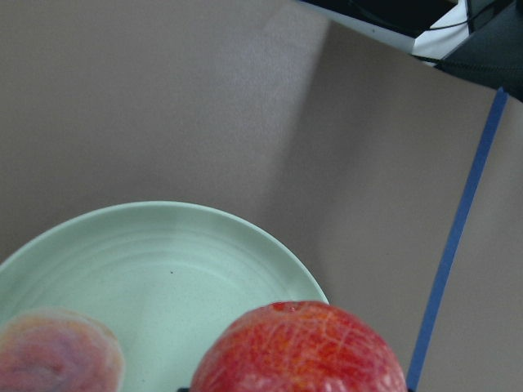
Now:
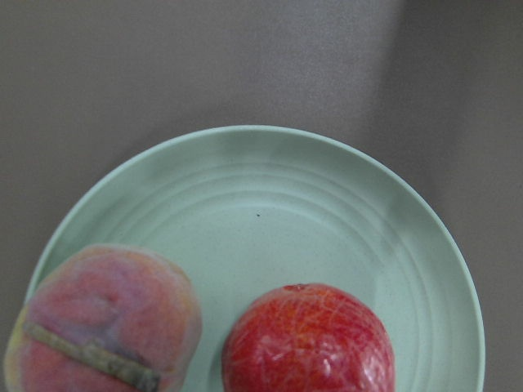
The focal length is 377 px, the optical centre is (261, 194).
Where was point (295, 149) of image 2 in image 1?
[205, 220]
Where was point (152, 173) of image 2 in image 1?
[79, 234]
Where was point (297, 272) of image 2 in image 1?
[202, 323]
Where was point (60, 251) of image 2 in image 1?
out of view
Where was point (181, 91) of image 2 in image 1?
[112, 163]
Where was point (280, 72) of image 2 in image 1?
[200, 152]
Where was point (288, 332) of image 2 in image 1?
moved
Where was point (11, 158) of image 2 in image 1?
out of view
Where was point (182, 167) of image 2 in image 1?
[107, 229]
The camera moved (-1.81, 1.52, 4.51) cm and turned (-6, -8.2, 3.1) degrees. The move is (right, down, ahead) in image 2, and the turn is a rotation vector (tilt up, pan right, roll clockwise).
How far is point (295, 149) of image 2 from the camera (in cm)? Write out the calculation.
Match in image 1: (205, 220)
Lens distortion: small
With the camera's turn undone = (205, 220) rotated by (6, 8.2, -3.1) degrees = (260, 182)
Shift in x = 260 - 295 = -35 px
Pixels from centre = 260 - 261 = -1 px
Depth = (focal length · move right - pixels from centre · move ahead) / shift = (377 · (-1.81) - (-1) · 4.51) / (-35) = (-682.37 - (-4.51)) / (-35) = -677.86 / (-35) = 19.4 cm
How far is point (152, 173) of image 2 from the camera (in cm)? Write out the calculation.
Match in image 1: (79, 234)
Lens distortion: small
With the camera's turn undone = (79, 234) rotated by (6, 8.2, -3.1) degrees = (144, 201)
Shift in y = 201 - 173 = 28 px
Pixels from centre = 201 - 194 = 7 px
Depth = (focal length · move down - pixels from centre · move ahead) / shift = (377 · 1.52 - 7 · 4.51) / 28 = (573.04 - 31.57) / 28 = 541.47 / 28 = 19.3 cm
